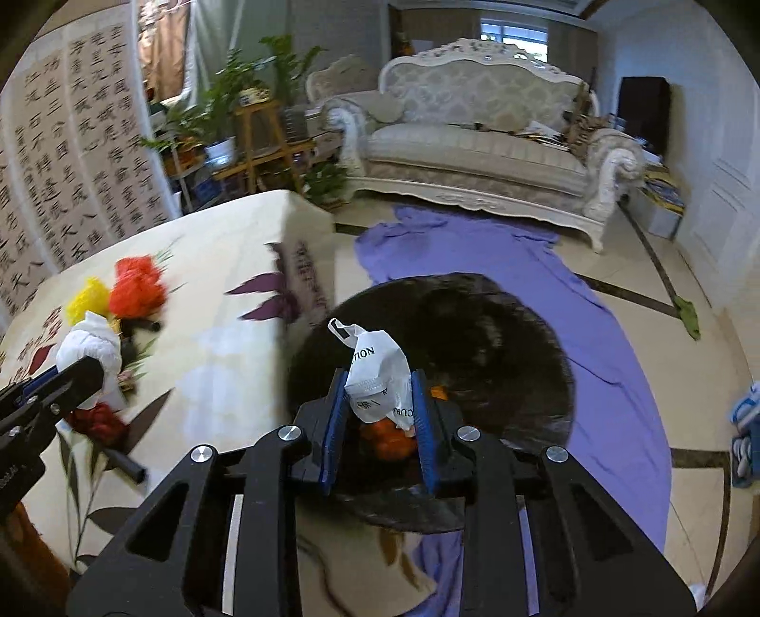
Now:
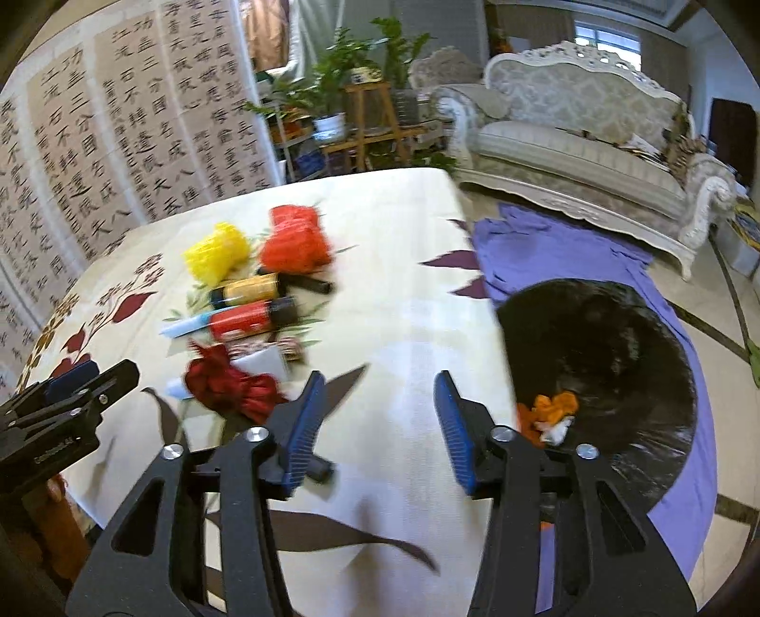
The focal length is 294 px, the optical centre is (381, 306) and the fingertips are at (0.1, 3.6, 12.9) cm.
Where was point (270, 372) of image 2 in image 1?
[107, 402]
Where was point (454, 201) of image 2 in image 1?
[280, 224]
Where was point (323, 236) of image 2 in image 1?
[158, 280]
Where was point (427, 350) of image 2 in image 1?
[211, 373]
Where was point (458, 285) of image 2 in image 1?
[249, 309]
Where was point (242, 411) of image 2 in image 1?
[93, 433]
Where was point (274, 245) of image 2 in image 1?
[116, 295]
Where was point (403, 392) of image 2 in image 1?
[193, 410]
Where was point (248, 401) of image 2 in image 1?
[94, 425]
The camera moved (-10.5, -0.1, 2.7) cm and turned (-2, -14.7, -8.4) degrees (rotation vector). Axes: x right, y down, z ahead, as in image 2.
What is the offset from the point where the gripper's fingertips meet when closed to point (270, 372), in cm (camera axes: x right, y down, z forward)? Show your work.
In image 1: (107, 402)
Lens distortion: too large to triangulate
Estimated depth ≈ 17.4 cm
Right of the camera ≈ -7.0 cm
Down from the camera ≈ 4.2 cm
From the fingertips = (right, down, depth) - fingertips = (-7.0, 4.2, 17.4) - (0.1, 3.6, 12.9) = (-7.1, 0.6, 4.5) cm
Between the fingers? no
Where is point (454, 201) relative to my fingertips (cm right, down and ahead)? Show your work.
In image 1: (280, 224)
Lens distortion: too large to triangulate
Estimated depth ≈ 32.3 cm
Right of the camera ≈ 8.6 cm
Down from the camera ≈ -12.4 cm
From the fingertips = (right, down, depth) - fingertips = (8.6, -12.4, 32.3) - (0.1, 3.6, 12.9) = (8.5, -16.0, 19.4) cm
Between the fingers? no
